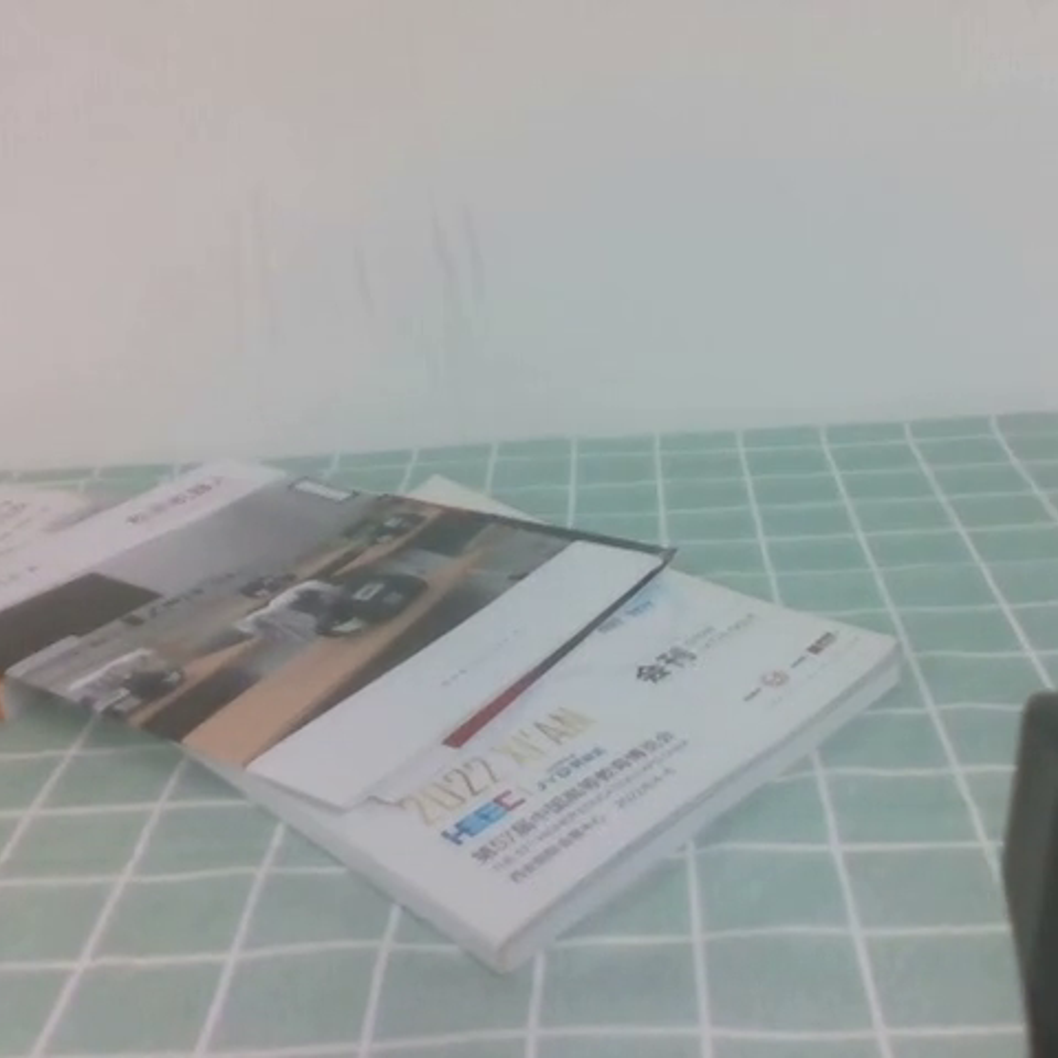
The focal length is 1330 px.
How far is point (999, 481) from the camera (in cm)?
69.2
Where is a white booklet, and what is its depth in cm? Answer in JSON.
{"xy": [699, 693], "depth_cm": 50.3}
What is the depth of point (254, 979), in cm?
40.6
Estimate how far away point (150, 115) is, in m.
0.72
